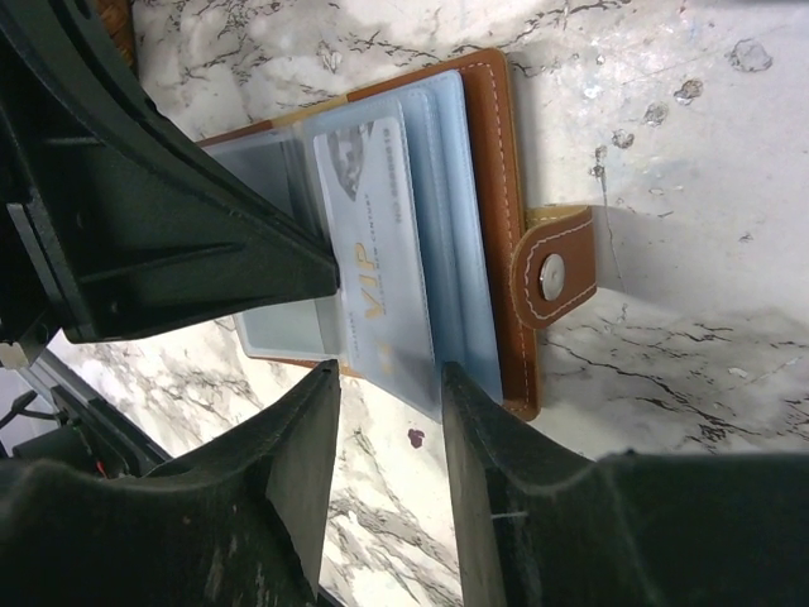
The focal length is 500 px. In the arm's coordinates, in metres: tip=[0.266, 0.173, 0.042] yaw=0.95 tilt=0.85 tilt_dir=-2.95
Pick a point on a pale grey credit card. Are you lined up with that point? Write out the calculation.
Pale grey credit card: at (363, 165)
Spot straight below the gripper: (413, 359)
Offset right in the picture ≈ -0.019 m
Offset up in the picture ≈ 0.059 m
Picture right, in the arm's axes = (cos(yaw), sin(yaw)) = (cos(0.95), sin(0.95)) = (0.582, 0.813)
Picture up, in the arm's axes = (-sin(yaw), cos(yaw)) = (-0.813, 0.582)
Move = offset right × picture right + offset up × picture up = -0.019 × (0.582, 0.813) + 0.059 × (-0.813, 0.582) = (-0.059, 0.019) m
New position = tip + move = (0.266, 0.173) + (-0.059, 0.019) = (0.207, 0.192) m
Length of the move = √((-0.059)² + 0.019²) = 0.062 m
Lined up (within 0.02 m)? 0.062 ≥ 0.02, so no
